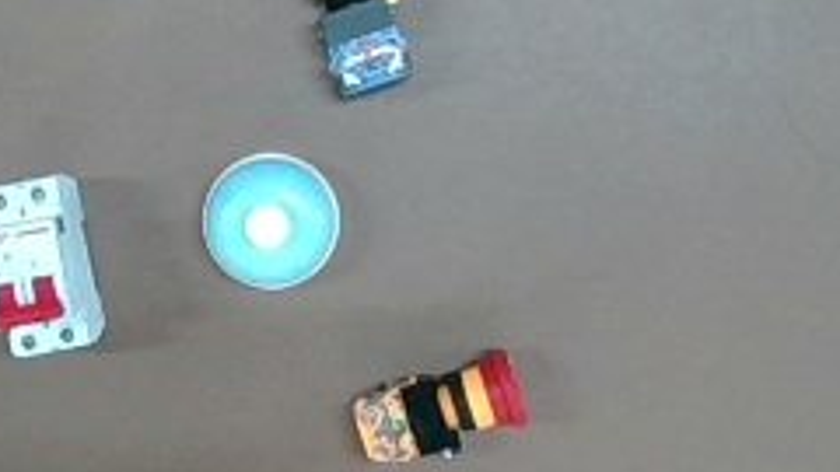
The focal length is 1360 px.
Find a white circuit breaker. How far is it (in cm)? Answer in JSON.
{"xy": [36, 274], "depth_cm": 58.2}
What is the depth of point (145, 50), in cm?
64.1
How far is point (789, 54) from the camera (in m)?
0.642
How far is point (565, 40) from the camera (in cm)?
64.1
